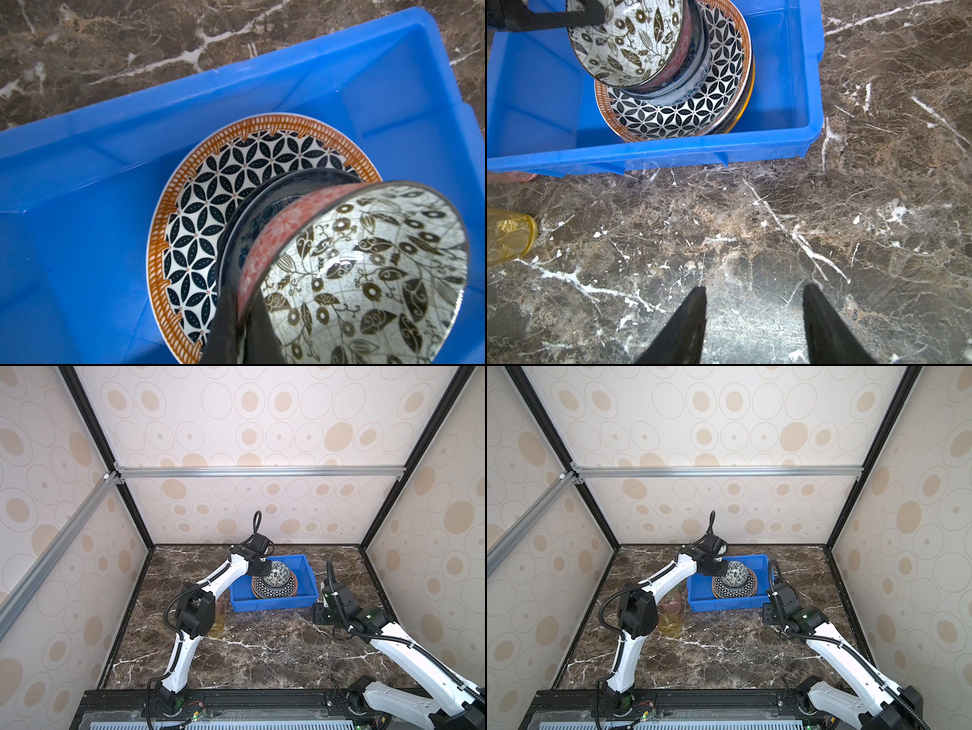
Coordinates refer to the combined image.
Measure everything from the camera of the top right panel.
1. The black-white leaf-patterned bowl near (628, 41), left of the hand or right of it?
Left.
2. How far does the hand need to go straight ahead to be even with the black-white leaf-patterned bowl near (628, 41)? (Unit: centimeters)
About 20.1 cm, forward only.
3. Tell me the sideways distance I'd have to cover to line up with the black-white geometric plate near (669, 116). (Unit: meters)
Around 0.110 m to the left.
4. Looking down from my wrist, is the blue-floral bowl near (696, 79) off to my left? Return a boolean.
true
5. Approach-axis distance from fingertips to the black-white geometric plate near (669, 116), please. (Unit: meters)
0.215 m along the approach axis.
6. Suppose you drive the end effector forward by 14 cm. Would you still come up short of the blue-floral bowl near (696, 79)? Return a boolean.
true
